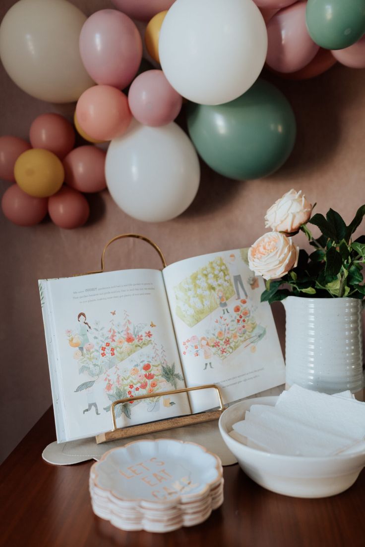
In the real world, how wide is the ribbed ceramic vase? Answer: Around 0.15 m, I'd say.
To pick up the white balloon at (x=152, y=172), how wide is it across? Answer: 0.21 m wide.
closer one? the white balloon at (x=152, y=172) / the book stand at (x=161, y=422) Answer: The closer one is the book stand.
